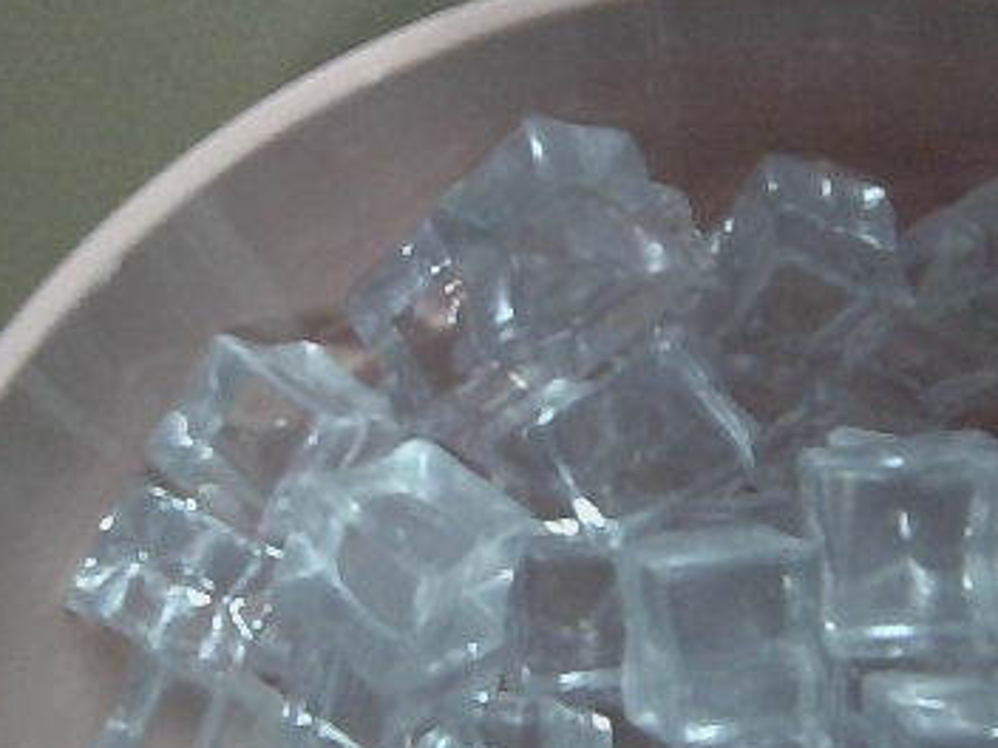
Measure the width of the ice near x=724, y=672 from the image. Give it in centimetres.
2.4 centimetres.
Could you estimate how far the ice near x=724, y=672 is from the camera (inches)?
6.4 inches.
